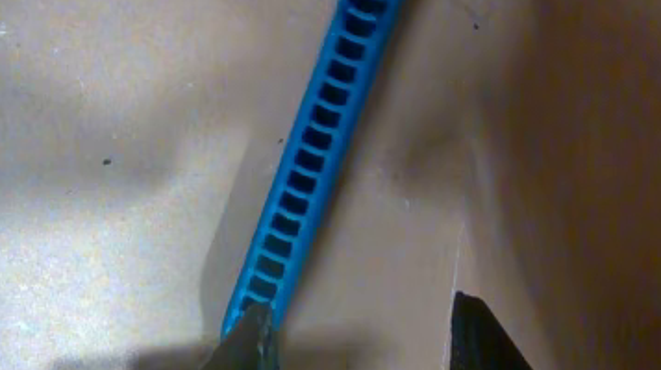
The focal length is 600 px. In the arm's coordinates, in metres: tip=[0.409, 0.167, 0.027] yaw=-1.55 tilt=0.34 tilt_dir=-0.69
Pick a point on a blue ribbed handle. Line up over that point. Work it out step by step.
Blue ribbed handle: at (369, 2)
Spot straight below the gripper: (306, 254)
Gap right in the image ≈ 0.013 m
Gap up in the image ≈ 0.053 m
Image right, in the arm's axes = (cos(yaw), sin(yaw)) = (cos(-1.55), sin(-1.55)) = (0.021, -1.000)
Image up, in the arm's axes = (-sin(yaw), cos(yaw)) = (1.000, 0.021)
Move = gap right × image right + gap up × image up = 0.013 × (0.021, -1.000) + 0.053 × (1.000, 0.021) = (0.053, -0.012) m
Goal = tip + move = (0.409, 0.167) + (0.053, -0.012) = (0.462, 0.155) m
Length of the move = √(0.053² + (-0.012)²) = 0.054 m
Lined up before the move (within 0.02 m)? 0.054 ≥ 0.02, so no
